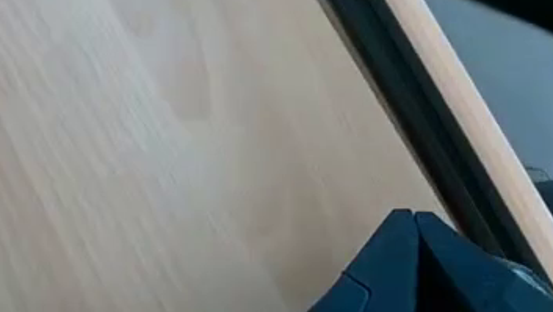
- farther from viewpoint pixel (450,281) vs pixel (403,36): Pixel (403,36).
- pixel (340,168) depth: 19.0 centimetres.
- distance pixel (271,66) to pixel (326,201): 5.5 centimetres.
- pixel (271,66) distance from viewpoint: 19.4 centimetres.
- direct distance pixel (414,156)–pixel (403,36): 5.8 centimetres.
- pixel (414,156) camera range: 19.6 centimetres.
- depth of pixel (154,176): 19.7 centimetres.
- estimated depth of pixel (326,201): 19.0 centimetres.
